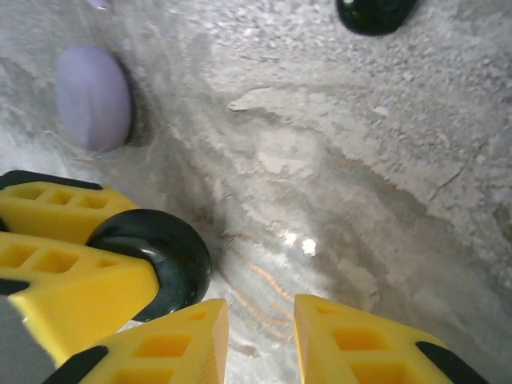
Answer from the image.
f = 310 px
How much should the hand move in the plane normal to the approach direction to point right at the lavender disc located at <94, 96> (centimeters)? left: 7.1, up: 5.1
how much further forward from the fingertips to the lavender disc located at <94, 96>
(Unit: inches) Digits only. 2.7
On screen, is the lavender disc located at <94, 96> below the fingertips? no
